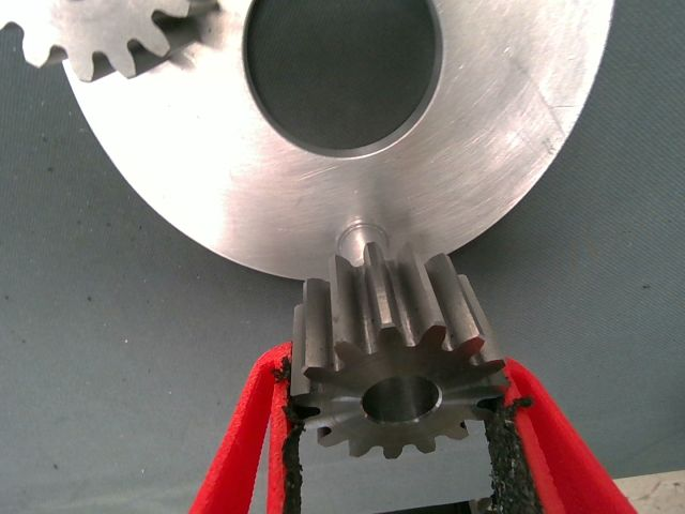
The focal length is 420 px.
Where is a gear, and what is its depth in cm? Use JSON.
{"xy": [393, 366], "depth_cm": 7.4}
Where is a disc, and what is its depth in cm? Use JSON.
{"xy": [268, 198], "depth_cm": 12.4}
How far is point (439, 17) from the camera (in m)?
0.103
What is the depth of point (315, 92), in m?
0.115
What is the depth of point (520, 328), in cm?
17.2
